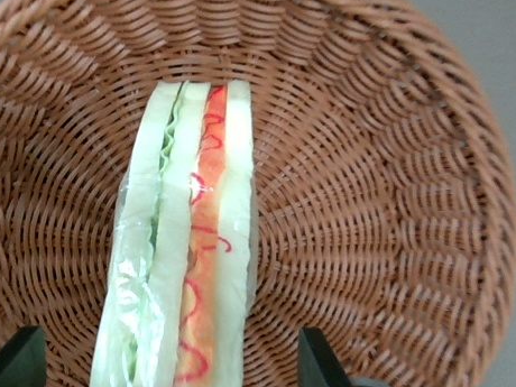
The sandwich at pixel [182, 257]: lateral and vertical shift needed to align the TCP? -> Right: 0.003 m and up: 0.032 m.
